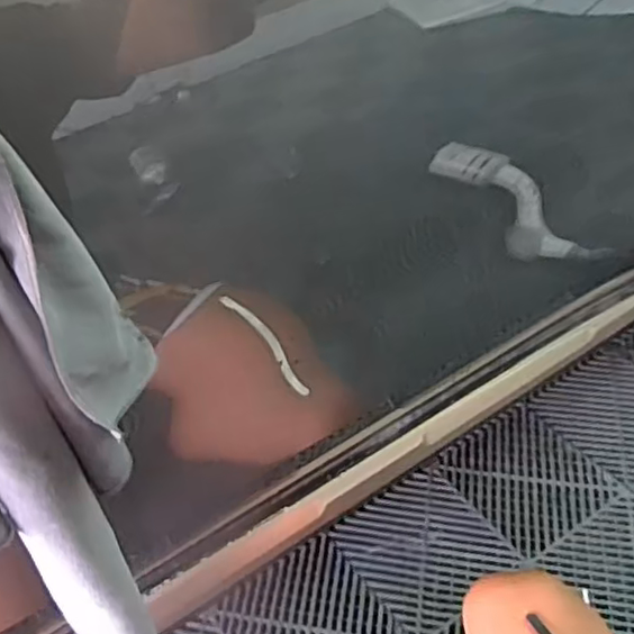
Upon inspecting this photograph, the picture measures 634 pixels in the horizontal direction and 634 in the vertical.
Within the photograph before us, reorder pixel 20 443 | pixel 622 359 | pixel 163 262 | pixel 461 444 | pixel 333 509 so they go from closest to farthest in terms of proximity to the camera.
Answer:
1. pixel 20 443
2. pixel 333 509
3. pixel 461 444
4. pixel 622 359
5. pixel 163 262

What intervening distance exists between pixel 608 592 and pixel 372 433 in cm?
48.9

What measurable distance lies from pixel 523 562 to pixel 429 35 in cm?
108.3

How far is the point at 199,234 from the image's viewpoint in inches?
63.01

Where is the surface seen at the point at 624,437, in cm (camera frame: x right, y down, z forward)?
(49.1, 19.7, 119.1)

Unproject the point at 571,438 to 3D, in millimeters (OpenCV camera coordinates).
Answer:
(409, 200, 1194)

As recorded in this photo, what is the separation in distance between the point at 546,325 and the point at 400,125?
84.7cm

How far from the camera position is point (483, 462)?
1154 millimetres

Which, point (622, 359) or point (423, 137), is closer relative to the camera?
point (622, 359)

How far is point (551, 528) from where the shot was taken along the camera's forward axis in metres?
1.085

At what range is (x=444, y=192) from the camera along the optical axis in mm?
1521

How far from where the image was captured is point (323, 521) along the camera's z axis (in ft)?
2.469

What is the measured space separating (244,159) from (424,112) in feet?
1.328

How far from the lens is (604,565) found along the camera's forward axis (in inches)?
40.81

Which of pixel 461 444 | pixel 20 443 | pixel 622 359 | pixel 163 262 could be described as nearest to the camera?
pixel 20 443

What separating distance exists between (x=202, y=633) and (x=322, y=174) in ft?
3.284

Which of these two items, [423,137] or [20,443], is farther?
[423,137]

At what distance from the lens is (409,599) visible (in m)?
1.006

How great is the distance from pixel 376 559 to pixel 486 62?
103.0 centimetres

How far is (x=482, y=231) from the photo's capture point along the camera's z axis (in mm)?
1464

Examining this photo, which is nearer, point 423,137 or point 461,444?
point 461,444

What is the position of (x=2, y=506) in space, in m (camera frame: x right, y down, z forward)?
(-0.148, 0.089, 0.323)

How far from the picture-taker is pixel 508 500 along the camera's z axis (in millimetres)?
1116
